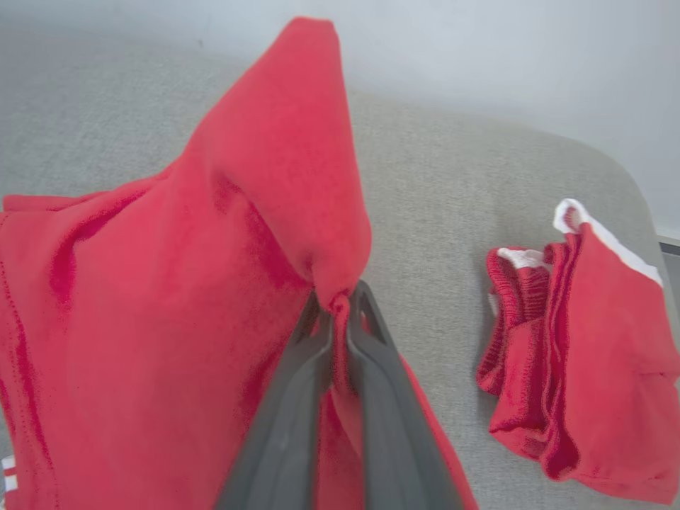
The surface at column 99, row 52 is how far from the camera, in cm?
28.5
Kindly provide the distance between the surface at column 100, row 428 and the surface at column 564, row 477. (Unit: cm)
22.5
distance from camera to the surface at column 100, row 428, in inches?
6.0
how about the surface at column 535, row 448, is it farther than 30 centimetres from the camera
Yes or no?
No
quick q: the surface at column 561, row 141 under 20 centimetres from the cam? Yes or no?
No
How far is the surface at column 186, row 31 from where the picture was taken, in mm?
419
